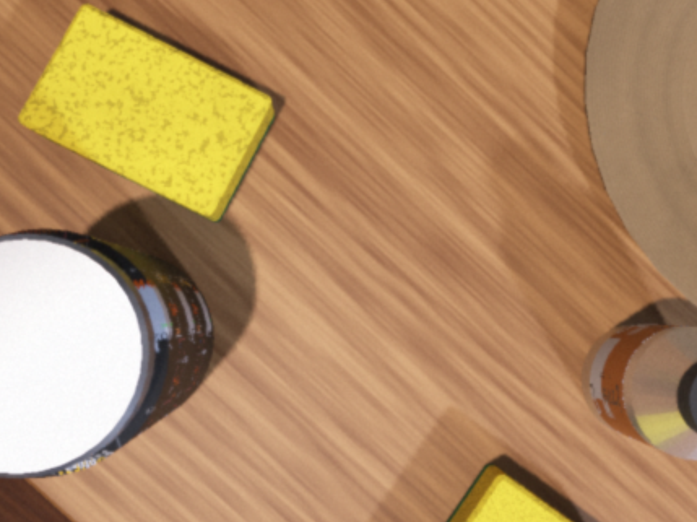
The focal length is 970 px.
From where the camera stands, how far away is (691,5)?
1.470ft

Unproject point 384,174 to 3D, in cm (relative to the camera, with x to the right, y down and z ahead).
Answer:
(1.7, -4.0, 44.7)

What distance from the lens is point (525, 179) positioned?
1.473 ft

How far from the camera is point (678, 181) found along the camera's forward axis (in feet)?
1.449

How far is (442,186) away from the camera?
448 mm

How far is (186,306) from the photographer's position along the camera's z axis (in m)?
0.366

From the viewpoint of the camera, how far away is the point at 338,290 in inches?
17.49

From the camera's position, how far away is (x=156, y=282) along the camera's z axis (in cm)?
32.8

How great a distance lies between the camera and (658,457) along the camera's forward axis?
44.4 cm

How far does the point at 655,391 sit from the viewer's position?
0.361 m
